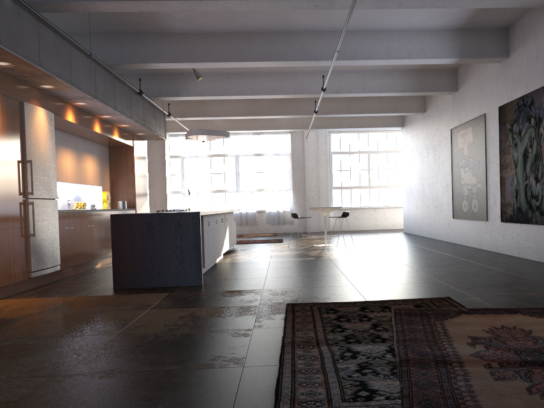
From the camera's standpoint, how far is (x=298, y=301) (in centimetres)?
587

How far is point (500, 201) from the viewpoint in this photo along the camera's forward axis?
10.1m

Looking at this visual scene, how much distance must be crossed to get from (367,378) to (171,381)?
44.5 inches

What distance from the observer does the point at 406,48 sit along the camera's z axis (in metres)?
9.68

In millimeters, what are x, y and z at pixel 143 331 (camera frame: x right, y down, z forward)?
(-1054, 1053, 4711)

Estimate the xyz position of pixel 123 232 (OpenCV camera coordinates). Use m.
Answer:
(-1.90, 0.37, 7.44)

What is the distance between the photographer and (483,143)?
11.0 meters

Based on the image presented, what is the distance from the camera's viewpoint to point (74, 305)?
6208 millimetres

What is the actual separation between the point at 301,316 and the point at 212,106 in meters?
11.4

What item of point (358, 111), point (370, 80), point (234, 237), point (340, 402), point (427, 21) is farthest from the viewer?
point (358, 111)

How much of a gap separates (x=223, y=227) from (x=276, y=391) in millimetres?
8411

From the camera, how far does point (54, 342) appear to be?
4467 millimetres

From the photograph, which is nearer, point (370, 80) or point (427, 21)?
point (427, 21)

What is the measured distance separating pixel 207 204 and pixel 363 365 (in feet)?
58.8

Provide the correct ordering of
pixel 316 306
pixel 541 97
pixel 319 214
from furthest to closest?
1. pixel 319 214
2. pixel 541 97
3. pixel 316 306

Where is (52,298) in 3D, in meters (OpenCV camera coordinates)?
(-2.57, 1.11, 6.84)

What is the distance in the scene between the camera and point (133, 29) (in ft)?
31.4

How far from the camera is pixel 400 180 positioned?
2132cm

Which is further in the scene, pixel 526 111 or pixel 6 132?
pixel 526 111

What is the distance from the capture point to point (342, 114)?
1549 cm

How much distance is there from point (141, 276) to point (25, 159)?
2.12 metres

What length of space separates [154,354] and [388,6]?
523 centimetres

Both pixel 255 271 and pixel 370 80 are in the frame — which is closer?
pixel 255 271
